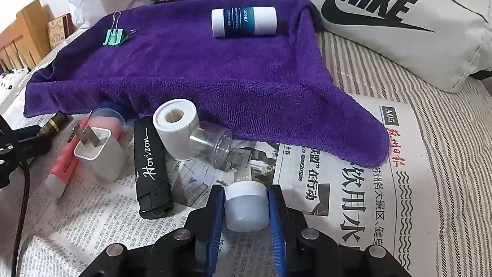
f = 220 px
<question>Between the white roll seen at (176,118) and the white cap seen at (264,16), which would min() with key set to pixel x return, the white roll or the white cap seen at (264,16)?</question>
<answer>the white roll</answer>
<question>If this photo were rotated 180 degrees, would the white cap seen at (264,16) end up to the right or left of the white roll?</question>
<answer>left</answer>
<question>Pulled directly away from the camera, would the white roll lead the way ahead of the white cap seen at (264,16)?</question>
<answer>no</answer>
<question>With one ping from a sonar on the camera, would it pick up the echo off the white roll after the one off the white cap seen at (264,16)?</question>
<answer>no</answer>
